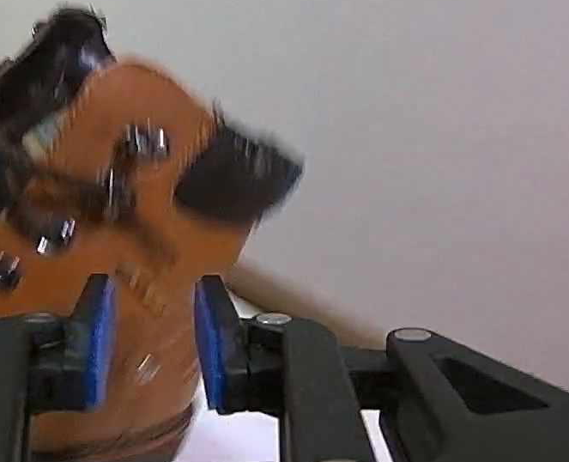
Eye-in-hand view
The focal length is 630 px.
<question>How much more depth does pixel x=431, y=63 have than pixel x=124, y=253? Answer in cm.</question>
<answer>roughly 143 centimeters</answer>
<question>Compared with pixel x=281, y=331, is pixel x=460, y=297 closer to the camera? (Y/N)</question>
<answer>N</answer>
<question>Between pixel x=232, y=39 and pixel x=124, y=253, how far is it? Answer in cm.</question>
<answer>roughly 166 centimeters</answer>
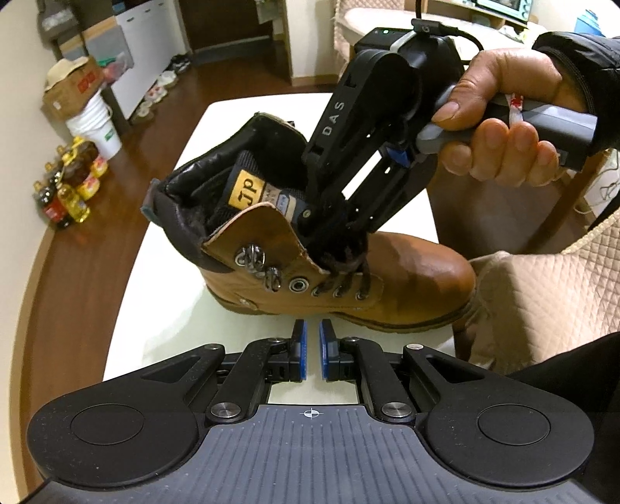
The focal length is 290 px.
<question>How much more depth does pixel x=174, y=37 have than pixel x=141, y=164? Answer in cm.</question>
<answer>roughly 63 centimeters</answer>
<question>Compared with pixel x=77, y=168, is pixel x=510, y=137 closer to the camera? (Y/N)</question>
<answer>Y</answer>
<question>Between pixel x=510, y=137 and pixel x=78, y=237, how far is it? Answer in cm.</question>
<answer>roughly 191 centimeters</answer>
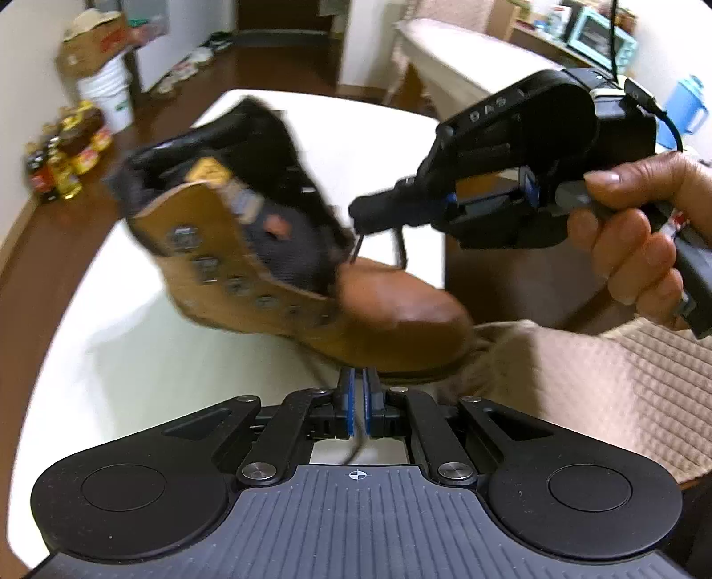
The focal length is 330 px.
<question>How much more depth does pixel x=135, y=137 have than pixel x=492, y=216? Answer in cm.</question>
<answer>roughly 121 centimeters</answer>
<question>Compared with pixel x=588, y=277, is pixel x=186, y=233 closer to the camera? (Y/N)</question>
<answer>Y</answer>
<question>Between pixel x=588, y=277 and pixel x=135, y=137, how far is it? Answer in cm.</question>
<answer>roughly 248 centimeters</answer>
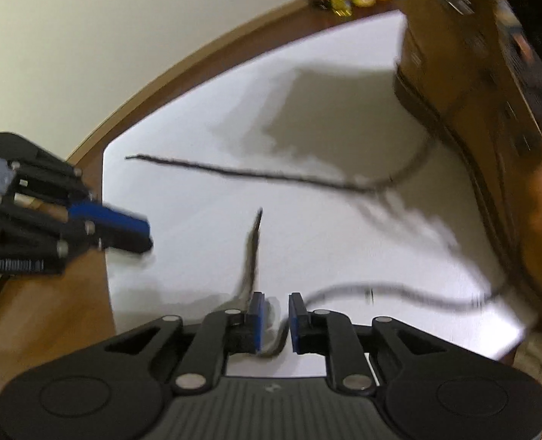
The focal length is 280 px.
<question>How much more depth does pixel x=125, y=32 have than pixel x=504, y=303? Answer in cm.</question>
<answer>roughly 95 centimeters</answer>
<question>Compared with pixel x=409, y=317, is pixel x=215, y=228 closer to the camera? (Y/N)</question>
<answer>N</answer>
<question>Between pixel x=125, y=32 and pixel x=376, y=161, how far is it? Answer in cm.</question>
<answer>roughly 155 centimeters</answer>
